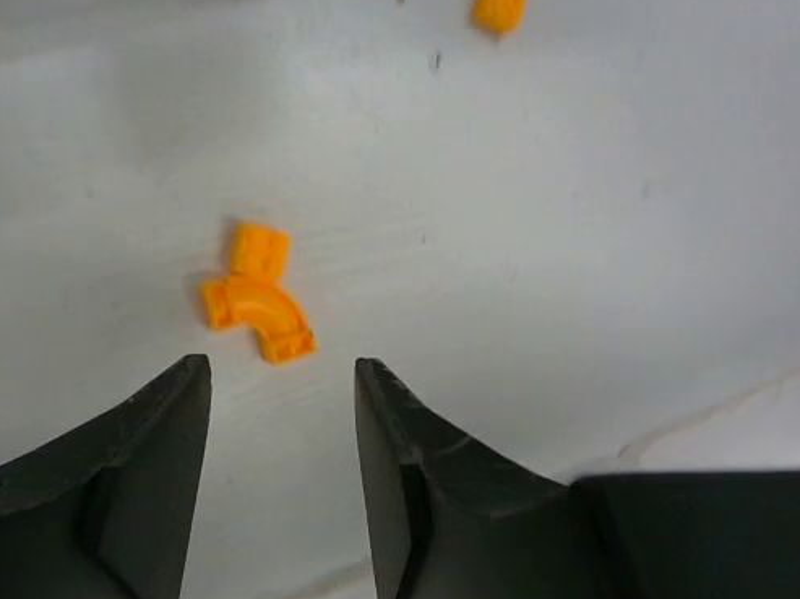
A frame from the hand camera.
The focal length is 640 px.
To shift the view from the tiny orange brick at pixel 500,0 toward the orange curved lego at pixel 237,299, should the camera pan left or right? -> Left.
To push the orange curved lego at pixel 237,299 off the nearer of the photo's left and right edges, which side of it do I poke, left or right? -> Right.
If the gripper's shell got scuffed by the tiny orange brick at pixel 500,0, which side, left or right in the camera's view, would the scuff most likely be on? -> Right.
